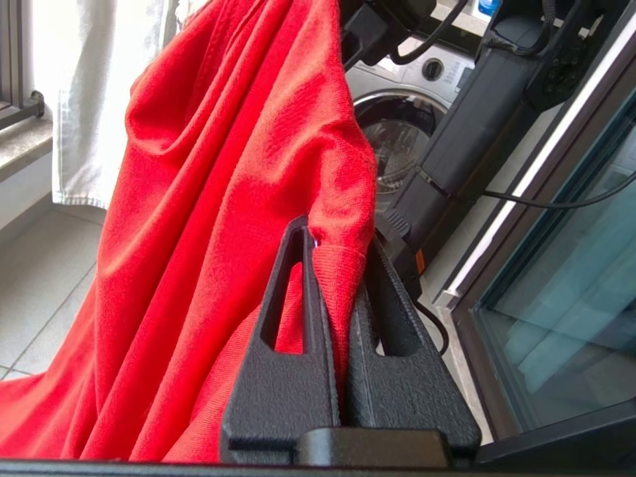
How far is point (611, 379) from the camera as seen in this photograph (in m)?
1.162

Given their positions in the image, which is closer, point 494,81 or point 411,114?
point 494,81

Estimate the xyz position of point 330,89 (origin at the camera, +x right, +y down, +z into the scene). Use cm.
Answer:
(0.4, -4.8, 13.9)

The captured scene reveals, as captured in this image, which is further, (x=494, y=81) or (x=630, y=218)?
(x=630, y=218)

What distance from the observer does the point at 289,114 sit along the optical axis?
0.464 ft

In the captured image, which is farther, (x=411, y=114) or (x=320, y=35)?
(x=411, y=114)

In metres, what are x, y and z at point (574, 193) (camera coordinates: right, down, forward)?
(0.744, -0.132, 1.312)

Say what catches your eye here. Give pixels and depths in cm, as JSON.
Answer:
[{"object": "washing machine", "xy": [401, 126], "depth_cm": 130.5}]

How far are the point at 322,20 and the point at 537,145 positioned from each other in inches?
52.65

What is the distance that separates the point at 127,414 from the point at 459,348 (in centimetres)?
147.5

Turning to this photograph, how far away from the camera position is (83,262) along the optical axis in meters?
1.170

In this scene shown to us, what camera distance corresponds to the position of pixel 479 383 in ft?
4.483

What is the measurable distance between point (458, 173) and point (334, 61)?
0.915ft

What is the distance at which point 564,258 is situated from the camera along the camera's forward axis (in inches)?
53.83

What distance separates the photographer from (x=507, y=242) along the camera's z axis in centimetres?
146.1

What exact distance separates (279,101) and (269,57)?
2.7cm

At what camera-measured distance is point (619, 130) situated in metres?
1.229

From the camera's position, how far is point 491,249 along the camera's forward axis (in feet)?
4.858
